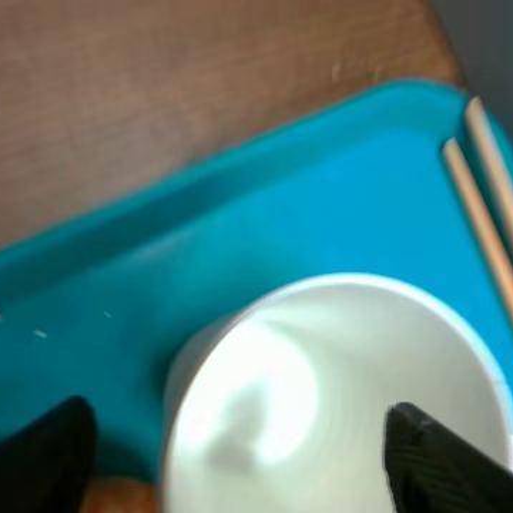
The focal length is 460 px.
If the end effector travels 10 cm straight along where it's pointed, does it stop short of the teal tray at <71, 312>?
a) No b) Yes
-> a
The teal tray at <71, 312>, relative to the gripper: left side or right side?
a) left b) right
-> a
